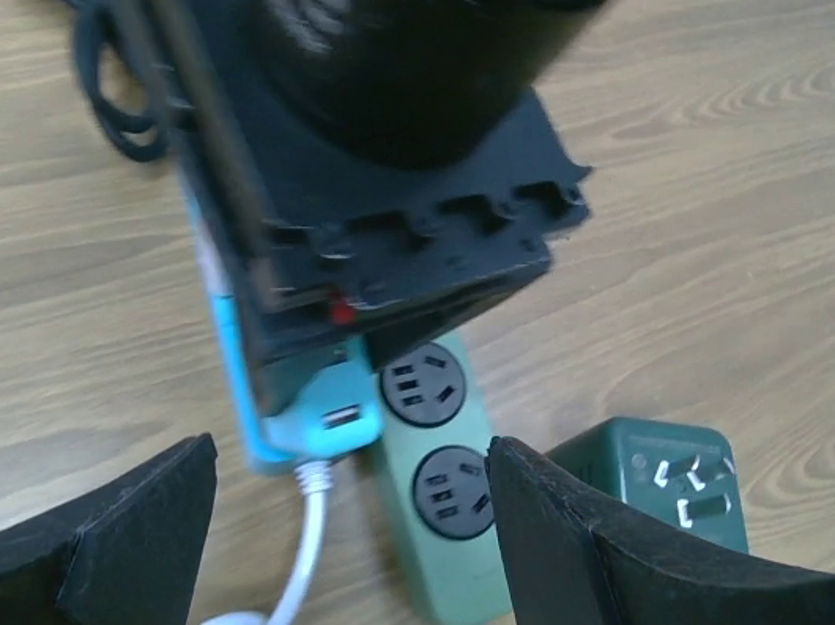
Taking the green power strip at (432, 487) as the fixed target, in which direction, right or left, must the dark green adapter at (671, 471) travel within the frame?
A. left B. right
A. left
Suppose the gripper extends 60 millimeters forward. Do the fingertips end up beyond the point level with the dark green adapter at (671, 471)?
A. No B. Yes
B. Yes
